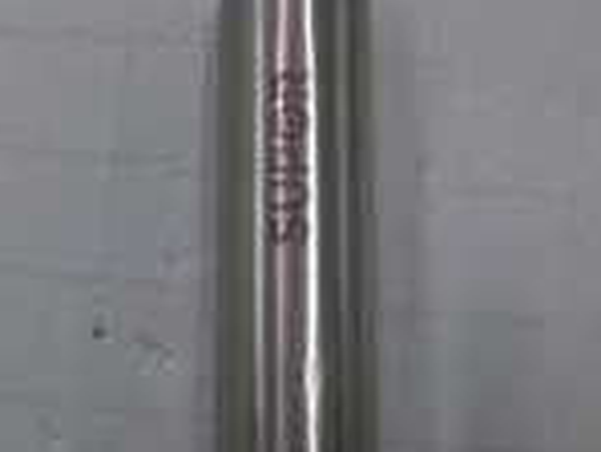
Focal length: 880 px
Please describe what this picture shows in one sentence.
The picture shows a close view of a shiny, silver-coloured metal object, resembling a handle, with dark lettering on it, against a pale grey surface marked with faint lines.
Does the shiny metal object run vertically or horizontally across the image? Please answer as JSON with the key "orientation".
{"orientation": "vertical"}
Do you think the steel utensil handle at column 288, row 328 or the spot at column 494, row 110 is closer to the camera?
The steel utensil handle at column 288, row 328.
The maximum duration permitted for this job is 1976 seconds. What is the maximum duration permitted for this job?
The maximum permitted duration is 1976 seconds.
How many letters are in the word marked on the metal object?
There are five letters in the word.
